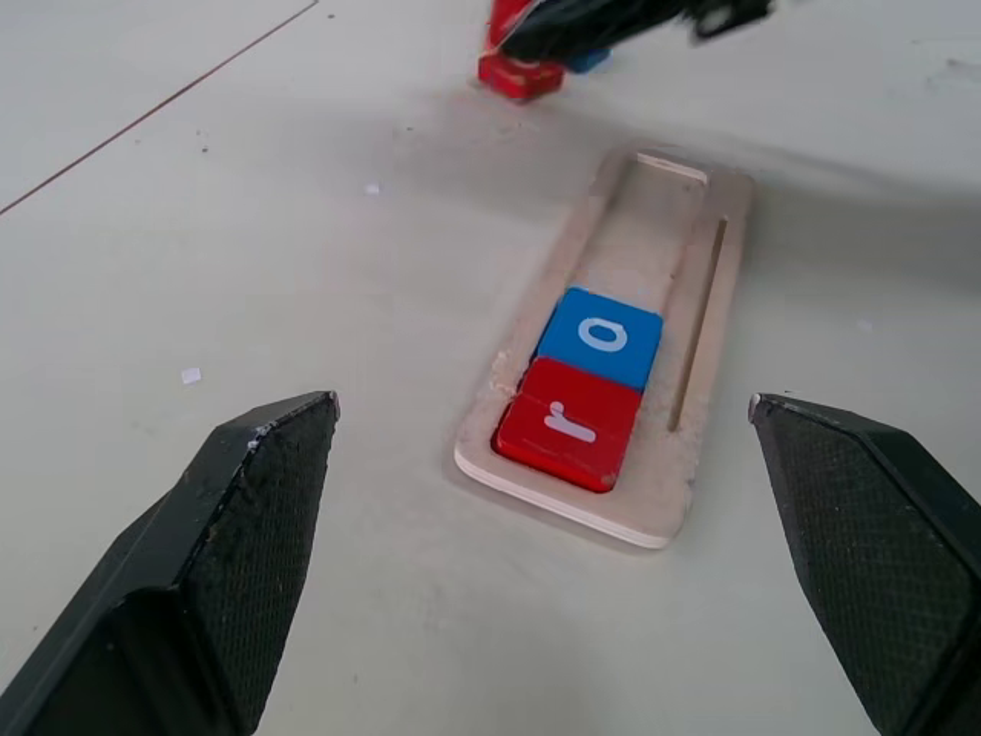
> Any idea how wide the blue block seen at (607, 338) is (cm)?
3 cm
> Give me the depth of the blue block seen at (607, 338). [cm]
17 cm
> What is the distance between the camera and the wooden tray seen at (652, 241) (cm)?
22 cm
